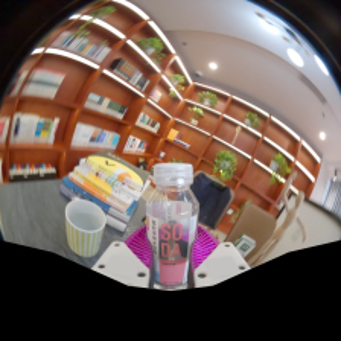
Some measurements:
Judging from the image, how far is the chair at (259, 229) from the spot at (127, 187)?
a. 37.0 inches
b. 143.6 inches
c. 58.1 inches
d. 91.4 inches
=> a
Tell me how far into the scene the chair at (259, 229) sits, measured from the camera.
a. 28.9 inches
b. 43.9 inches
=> a
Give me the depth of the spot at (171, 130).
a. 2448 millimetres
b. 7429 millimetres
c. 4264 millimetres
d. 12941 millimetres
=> a
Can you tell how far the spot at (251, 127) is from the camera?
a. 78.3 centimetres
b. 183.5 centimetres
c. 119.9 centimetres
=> b
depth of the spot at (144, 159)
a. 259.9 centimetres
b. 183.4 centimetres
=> a
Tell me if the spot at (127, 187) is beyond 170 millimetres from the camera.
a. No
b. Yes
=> b
